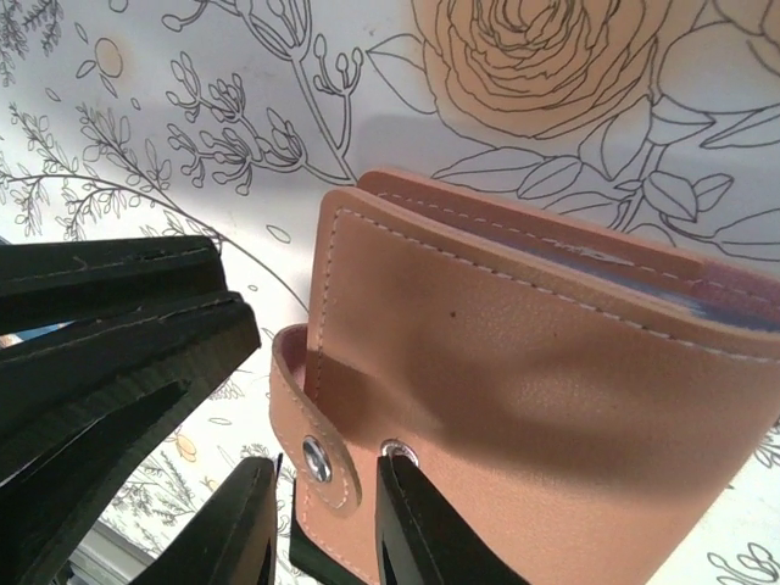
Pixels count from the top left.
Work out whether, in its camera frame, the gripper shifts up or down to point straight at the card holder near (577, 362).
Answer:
Up.
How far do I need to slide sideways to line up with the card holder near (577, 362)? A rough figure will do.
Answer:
35 millimetres right.
